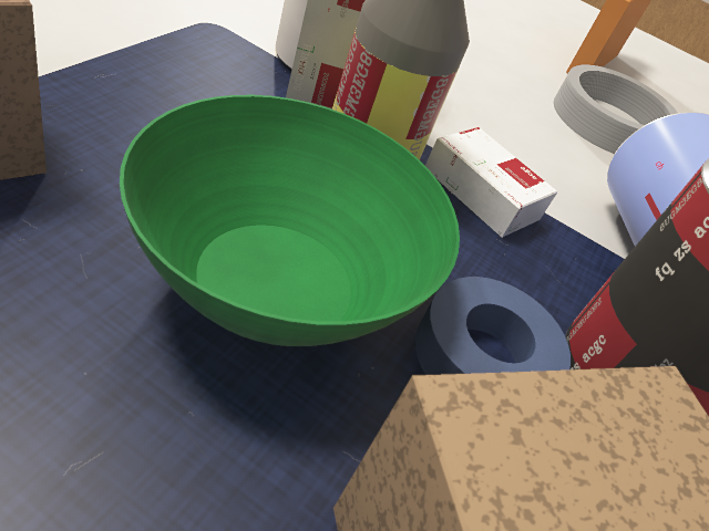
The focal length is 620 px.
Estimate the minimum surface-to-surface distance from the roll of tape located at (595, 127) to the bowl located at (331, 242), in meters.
0.233 m
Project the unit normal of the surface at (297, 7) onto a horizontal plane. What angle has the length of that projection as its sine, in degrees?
90 deg
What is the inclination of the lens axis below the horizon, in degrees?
43 deg
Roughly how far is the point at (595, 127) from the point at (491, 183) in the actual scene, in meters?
0.163 m
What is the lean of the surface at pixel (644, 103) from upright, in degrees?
0 deg
